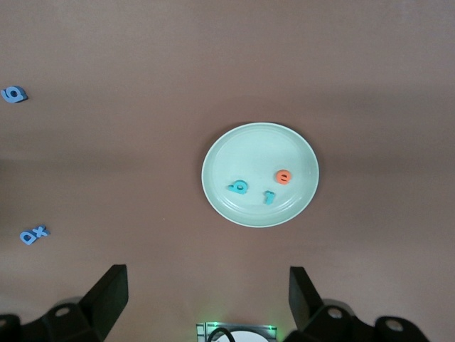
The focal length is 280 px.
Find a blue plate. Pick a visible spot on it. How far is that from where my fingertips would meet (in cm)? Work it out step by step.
Where the fingertips would meet: pixel (211, 272), depth ~ 16.4 cm
Blue plate: pixel (253, 151), depth ~ 46.8 cm
Forward = object depth - fingertip depth = 46.8 - 16.4 = 30.4 cm
Right of the fingertips ~ 5.2 cm
Down from the fingertips ~ -9.5 cm
Total distance = sqrt(forward**2 + right**2 + down**2) = sqrt(30.4**2 + 5.2**2 + (-9.5)**2) = 32.3 cm
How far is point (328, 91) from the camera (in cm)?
42.4
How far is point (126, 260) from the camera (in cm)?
59.2
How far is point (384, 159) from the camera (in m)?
0.464
